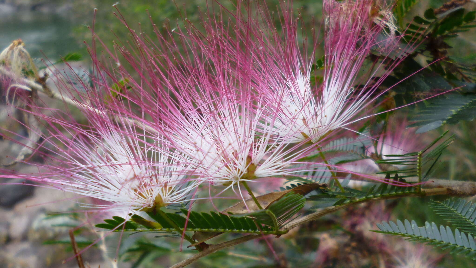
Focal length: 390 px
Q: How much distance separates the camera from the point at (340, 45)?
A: 80 millimeters
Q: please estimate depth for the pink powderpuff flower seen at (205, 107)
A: 79 millimeters
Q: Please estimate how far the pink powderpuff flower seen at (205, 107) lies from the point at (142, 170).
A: 18 millimeters
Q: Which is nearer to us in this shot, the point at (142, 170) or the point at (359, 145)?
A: the point at (142, 170)
